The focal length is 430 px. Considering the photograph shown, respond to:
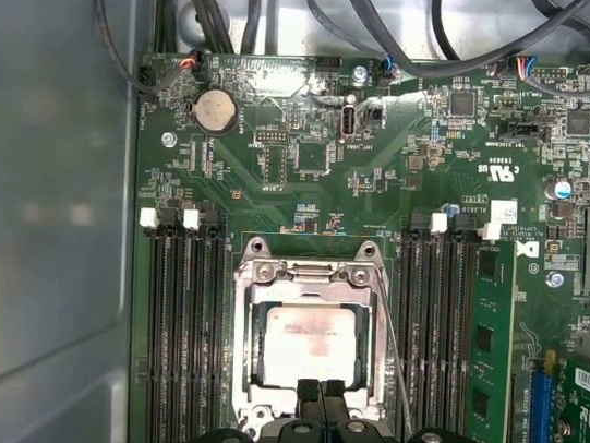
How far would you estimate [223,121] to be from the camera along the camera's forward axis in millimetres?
212

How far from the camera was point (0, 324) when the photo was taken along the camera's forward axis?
12.8 cm

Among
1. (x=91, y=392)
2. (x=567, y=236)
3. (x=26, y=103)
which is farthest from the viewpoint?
(x=567, y=236)

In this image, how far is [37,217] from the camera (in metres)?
0.14

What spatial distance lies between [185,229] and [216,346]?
6.0cm

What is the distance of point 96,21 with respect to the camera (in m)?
0.18

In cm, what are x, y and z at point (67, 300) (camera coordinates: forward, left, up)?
(16.4, 8.7, -3.0)

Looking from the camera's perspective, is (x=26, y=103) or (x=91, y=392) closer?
(x=26, y=103)

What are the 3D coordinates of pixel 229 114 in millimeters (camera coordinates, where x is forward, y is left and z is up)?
(212, 32, 52)

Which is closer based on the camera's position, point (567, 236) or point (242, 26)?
point (567, 236)

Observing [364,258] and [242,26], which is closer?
[364,258]

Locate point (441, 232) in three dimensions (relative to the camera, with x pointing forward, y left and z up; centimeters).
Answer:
(20.3, -6.9, -0.5)

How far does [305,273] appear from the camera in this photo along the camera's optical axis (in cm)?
21.0

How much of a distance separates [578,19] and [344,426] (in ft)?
0.70

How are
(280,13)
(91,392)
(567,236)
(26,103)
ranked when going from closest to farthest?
(26,103)
(91,392)
(567,236)
(280,13)

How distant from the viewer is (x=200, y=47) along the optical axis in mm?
235

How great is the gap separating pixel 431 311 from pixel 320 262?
60 millimetres

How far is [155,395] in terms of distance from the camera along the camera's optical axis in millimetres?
214

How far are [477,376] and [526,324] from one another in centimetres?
3.9

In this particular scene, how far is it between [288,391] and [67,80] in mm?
163

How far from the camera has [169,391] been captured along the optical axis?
214 millimetres

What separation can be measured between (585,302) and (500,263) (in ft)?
0.21

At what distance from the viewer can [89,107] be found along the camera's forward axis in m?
0.18
